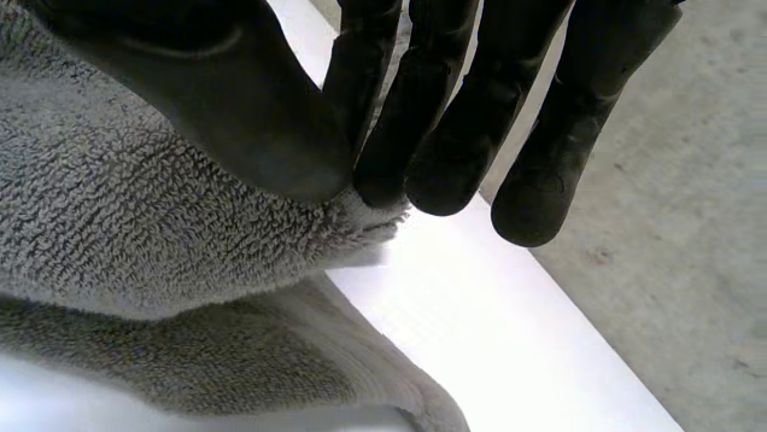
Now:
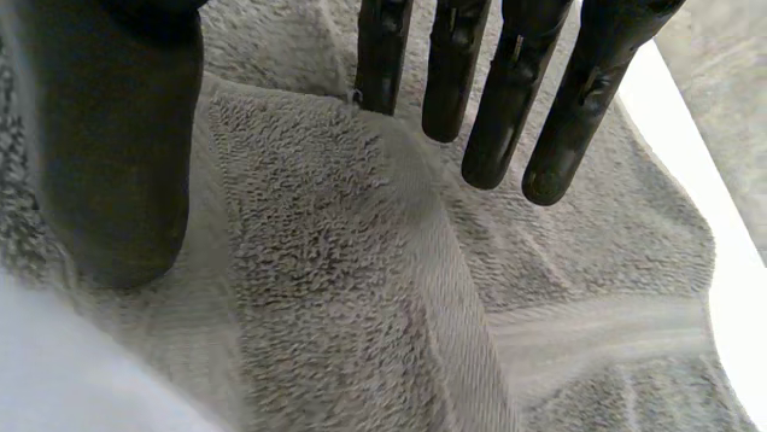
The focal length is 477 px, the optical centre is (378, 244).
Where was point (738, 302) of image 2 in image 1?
[556, 337]
